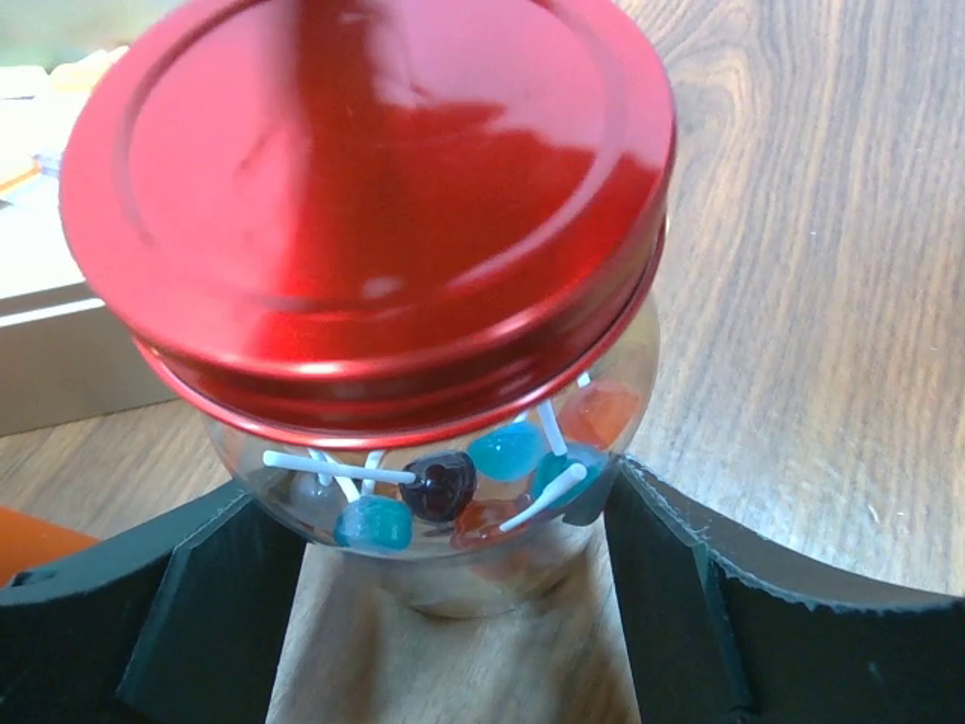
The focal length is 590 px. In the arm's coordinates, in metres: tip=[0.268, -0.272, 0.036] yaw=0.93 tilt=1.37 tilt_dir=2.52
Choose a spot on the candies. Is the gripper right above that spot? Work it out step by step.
Candies: at (505, 450)
Spot straight below the gripper: (459, 463)
Offset right in the picture ≈ 0.015 m
Offset up in the picture ≈ -0.027 m (as if seen from straight overhead; perspective puts the point's pixel above the landing spot)
Picture right, in the arm's axes = (cos(yaw), sin(yaw)) = (cos(0.93), sin(0.93)) = (0.598, 0.802)
Picture up, in the arm's axes = (-sin(yaw), cos(yaw)) = (-0.802, 0.598)
Move = offset right × picture right + offset up × picture up = 0.015 × (0.598, 0.802) + (-0.027) × (-0.802, 0.598) = (0.031, -0.004) m
New position = tip + move = (0.268, -0.272) + (0.031, -0.004) = (0.299, -0.276) m
Length of the move = √(0.031² + (-0.004)²) = 0.031 m
Lined up (within 0.02 m)? 0.031 ≥ 0.02, so no
